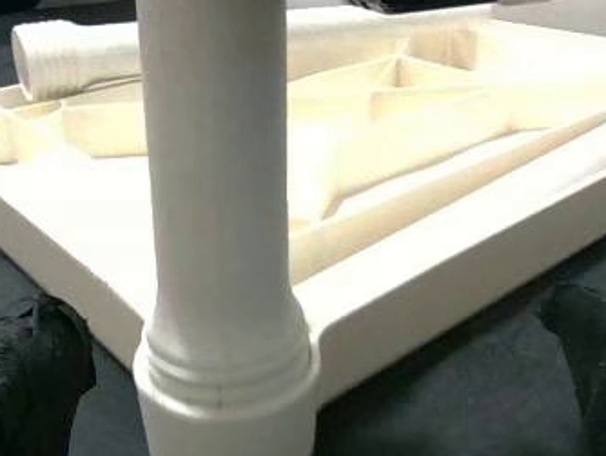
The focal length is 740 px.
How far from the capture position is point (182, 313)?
150mm

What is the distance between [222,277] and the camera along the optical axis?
141mm

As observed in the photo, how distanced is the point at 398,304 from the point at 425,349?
0.05 metres

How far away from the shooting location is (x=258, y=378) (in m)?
0.16

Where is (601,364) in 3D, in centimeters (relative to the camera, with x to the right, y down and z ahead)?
(3.7, 1.7, 9.1)

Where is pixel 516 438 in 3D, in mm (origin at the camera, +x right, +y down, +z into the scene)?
(61, 60, 209)

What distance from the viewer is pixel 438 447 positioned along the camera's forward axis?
0.20m

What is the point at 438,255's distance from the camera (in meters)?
0.20

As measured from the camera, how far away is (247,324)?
0.15 metres

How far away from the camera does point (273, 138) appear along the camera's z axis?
13.2cm

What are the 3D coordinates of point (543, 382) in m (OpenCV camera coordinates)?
(0.075, 0.049, 0.231)

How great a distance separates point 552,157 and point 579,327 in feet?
0.60

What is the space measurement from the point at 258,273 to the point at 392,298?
58 millimetres

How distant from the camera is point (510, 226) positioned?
21.7cm

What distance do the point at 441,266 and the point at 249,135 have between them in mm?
90

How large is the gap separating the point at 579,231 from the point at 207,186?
166mm

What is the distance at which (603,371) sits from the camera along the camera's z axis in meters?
0.09

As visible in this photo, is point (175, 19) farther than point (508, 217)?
No

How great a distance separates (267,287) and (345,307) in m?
0.04
